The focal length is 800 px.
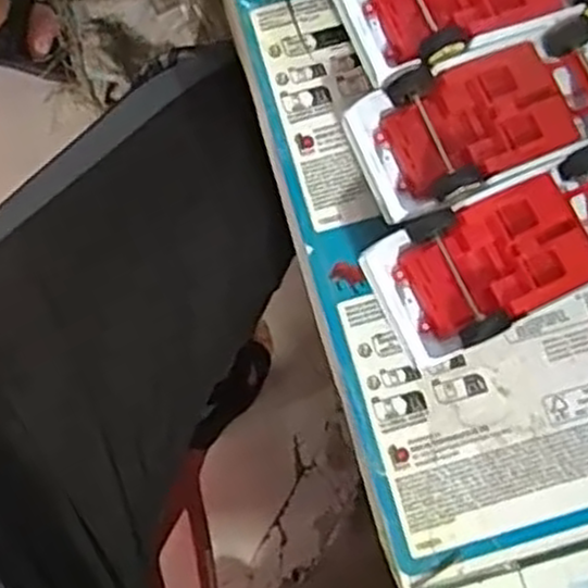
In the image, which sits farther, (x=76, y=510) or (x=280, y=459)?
(x=280, y=459)

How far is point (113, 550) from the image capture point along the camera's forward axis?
0.46 m

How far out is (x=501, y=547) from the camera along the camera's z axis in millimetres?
335

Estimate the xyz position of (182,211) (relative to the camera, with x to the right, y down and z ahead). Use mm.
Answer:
(-68, -50, 482)

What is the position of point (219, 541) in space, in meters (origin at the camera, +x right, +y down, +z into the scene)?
(-0.096, 0.316, 1.036)

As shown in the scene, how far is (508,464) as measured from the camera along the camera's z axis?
34.0 centimetres

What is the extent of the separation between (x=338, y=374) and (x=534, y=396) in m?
0.08

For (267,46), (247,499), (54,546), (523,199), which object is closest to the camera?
(523,199)

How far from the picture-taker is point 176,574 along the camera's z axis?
1040mm

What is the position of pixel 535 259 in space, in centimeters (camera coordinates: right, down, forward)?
(9.6, -1.4, 32.1)

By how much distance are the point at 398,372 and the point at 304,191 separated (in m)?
0.09

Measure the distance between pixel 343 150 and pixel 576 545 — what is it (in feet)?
0.63

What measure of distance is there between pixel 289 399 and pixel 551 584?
74.0cm

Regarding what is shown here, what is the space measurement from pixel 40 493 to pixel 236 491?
619 mm

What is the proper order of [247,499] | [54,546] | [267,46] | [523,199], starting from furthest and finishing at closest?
[247,499] > [54,546] > [267,46] > [523,199]

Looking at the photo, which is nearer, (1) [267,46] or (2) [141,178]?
(1) [267,46]

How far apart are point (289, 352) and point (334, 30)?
748mm

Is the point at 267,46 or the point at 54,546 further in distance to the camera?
the point at 54,546

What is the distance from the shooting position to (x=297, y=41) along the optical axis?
1.193ft

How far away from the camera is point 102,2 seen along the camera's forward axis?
1.01 metres

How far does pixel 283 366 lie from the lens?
1083 mm

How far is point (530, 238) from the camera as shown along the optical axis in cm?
32.0

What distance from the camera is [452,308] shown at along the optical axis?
0.32 metres
